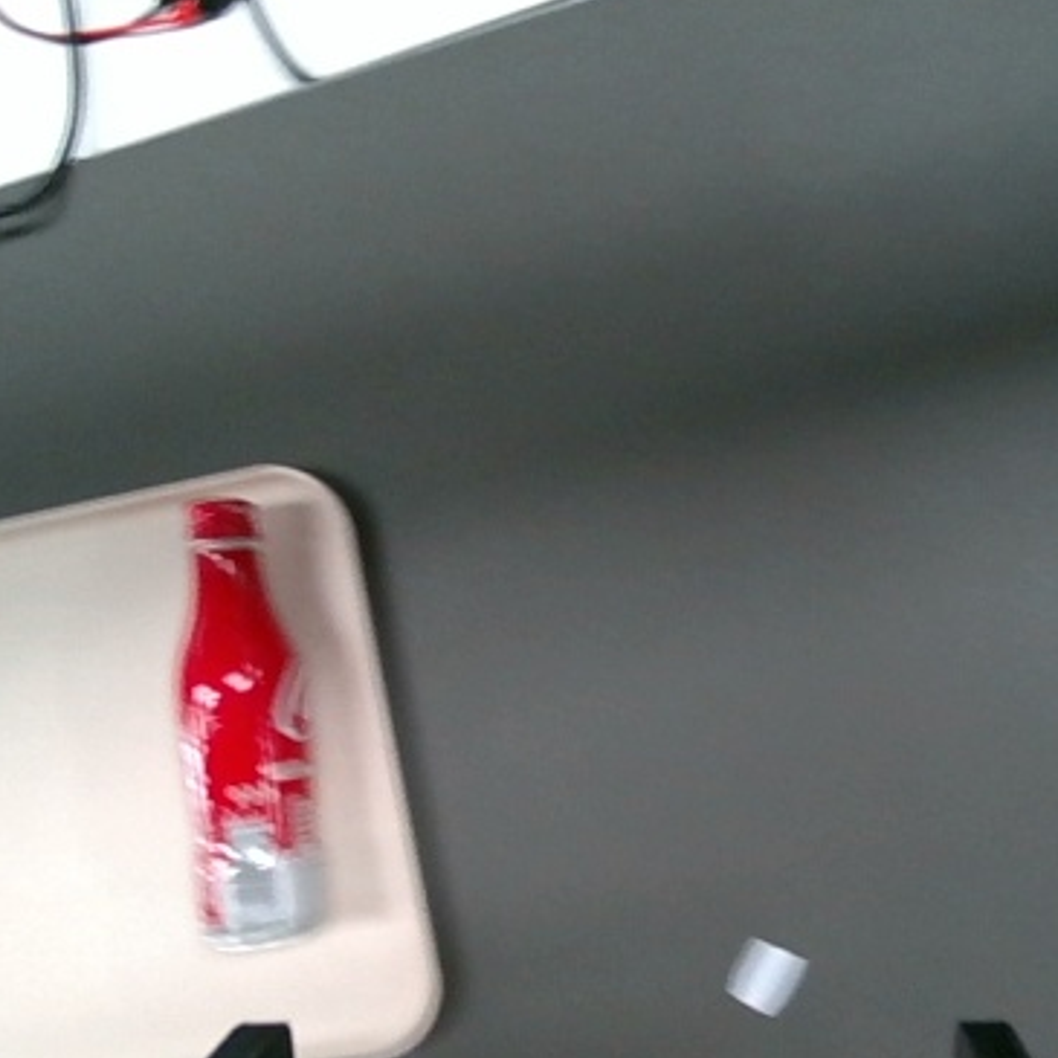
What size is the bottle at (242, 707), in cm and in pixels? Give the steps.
True size ≈ 19.1 cm
Endpoints: (227, 498), (261, 943)
Size in pixels = √((261 − 227)² + (943 − 498)²) = 446 px
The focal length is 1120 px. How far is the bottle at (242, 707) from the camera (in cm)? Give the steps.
Distance from the camera = focal length × true size ÷ size in pixels = 1120 × 19.1 ÷ 446 = 48.0 cm
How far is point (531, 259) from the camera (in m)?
0.485
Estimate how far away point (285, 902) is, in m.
0.479
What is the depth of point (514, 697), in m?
0.492
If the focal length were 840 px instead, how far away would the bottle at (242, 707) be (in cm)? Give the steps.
Distance from the camera = focal length × true size ÷ size in pixels = 840 × 19.1 ÷ 446 = 36.0 cm
